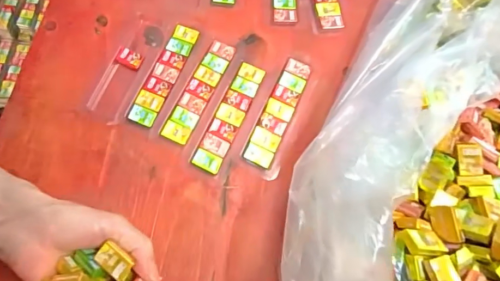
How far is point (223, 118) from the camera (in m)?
0.376
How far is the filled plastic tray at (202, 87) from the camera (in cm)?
38.8
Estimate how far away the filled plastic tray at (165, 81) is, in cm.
39.7
